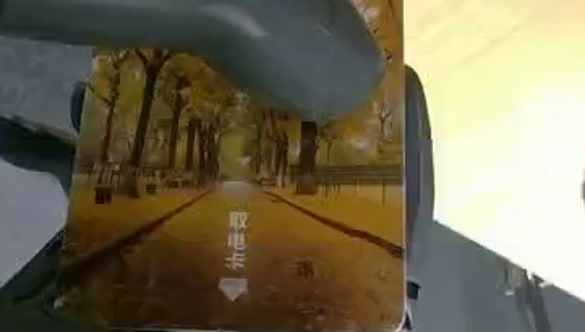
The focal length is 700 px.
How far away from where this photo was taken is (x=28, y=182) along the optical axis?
65.70 inches

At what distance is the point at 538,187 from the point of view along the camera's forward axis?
29.1 cm

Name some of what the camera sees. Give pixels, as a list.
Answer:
- card (243, 182)

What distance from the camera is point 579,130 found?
0.26m

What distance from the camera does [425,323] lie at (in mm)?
1399

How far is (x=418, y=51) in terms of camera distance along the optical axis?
0.717 feet

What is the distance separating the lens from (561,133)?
0.856ft
